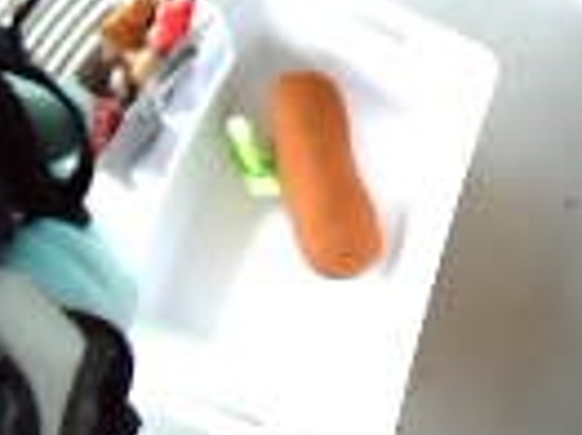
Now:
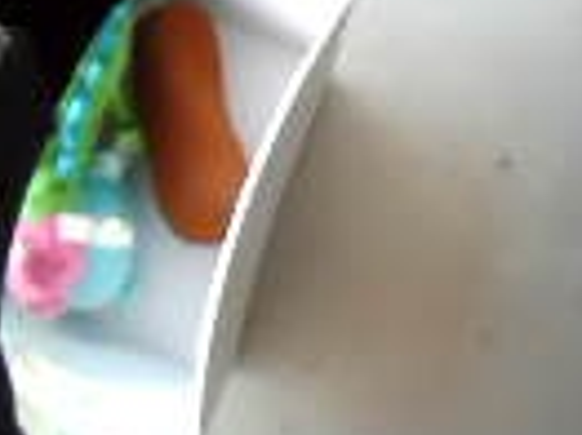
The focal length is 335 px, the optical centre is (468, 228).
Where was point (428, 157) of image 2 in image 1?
[509, 201]
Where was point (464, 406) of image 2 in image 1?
[540, 413]
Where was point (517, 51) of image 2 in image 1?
[574, 105]
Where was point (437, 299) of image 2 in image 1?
[520, 321]
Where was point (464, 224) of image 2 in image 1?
[540, 257]
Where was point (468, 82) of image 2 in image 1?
[537, 135]
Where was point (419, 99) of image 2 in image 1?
[499, 152]
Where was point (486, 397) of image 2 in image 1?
[558, 405]
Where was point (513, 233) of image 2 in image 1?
[578, 263]
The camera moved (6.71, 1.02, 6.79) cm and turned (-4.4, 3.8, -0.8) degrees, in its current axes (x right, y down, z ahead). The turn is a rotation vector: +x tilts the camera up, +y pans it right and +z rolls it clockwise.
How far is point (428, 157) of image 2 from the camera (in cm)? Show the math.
Match in image 1: (509, 201)
Lens distortion: small
Without the rotation = (509, 201) rotated by (4.4, -3.8, 0.8) degrees = (487, 176)
Disparity in x = 487 - 428 = 59 px
Pixels from centre = 487 - 468 = 19 px
Depth = (focal length * move right - pixels from centre * move ahead) / disparity = (335 * 6.71 - 19 * 6.79) / 59 = (2247.85 - 129.01) / 59 = 2118.84 / 59 = 35.9 cm
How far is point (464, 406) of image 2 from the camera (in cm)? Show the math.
Match in image 1: (540, 413)
Lens distortion: too large to triangulate
Depth by eye ~ 34.4 cm
